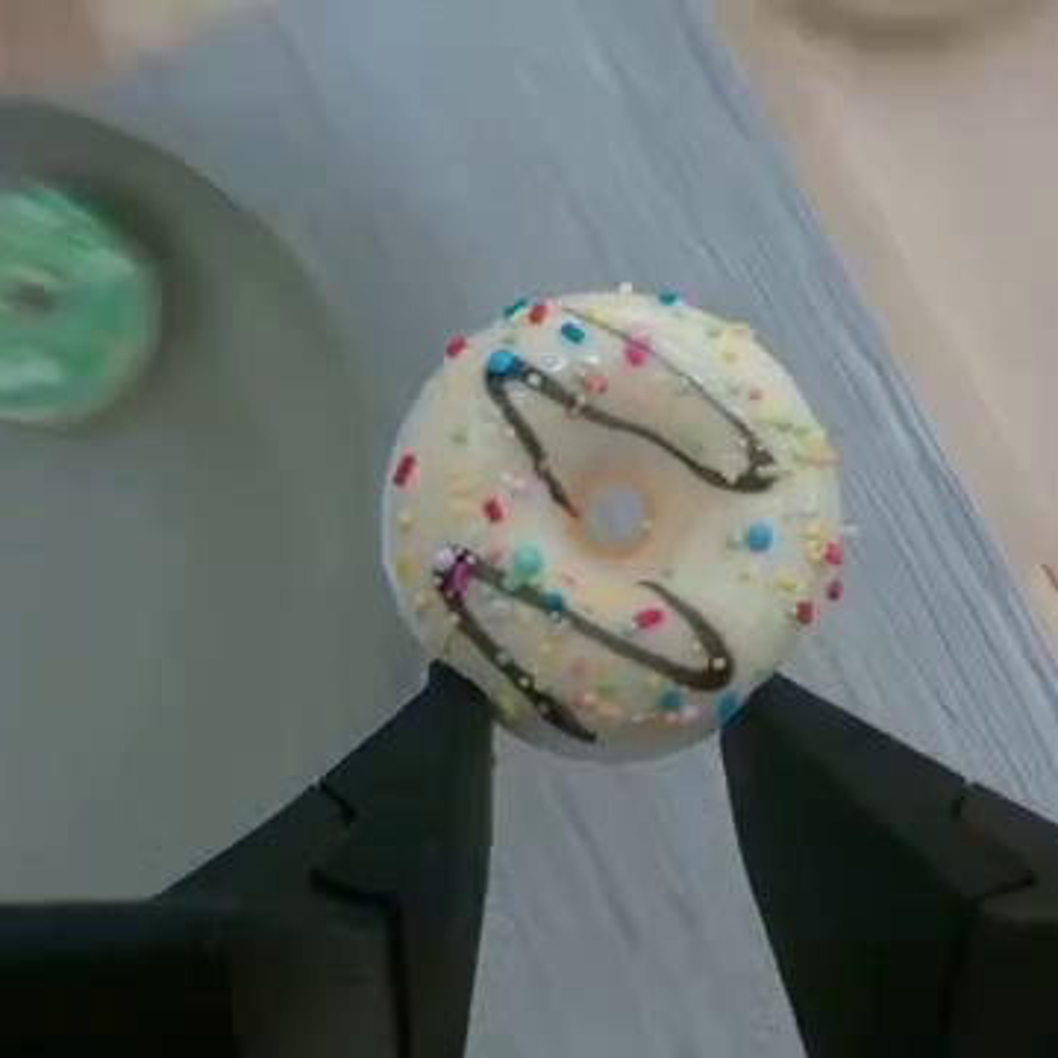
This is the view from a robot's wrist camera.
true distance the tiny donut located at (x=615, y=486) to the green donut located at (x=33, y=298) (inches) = 6.0
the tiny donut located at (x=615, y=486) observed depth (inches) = 3.8
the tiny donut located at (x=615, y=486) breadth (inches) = 1.9
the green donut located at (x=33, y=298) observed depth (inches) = 7.7
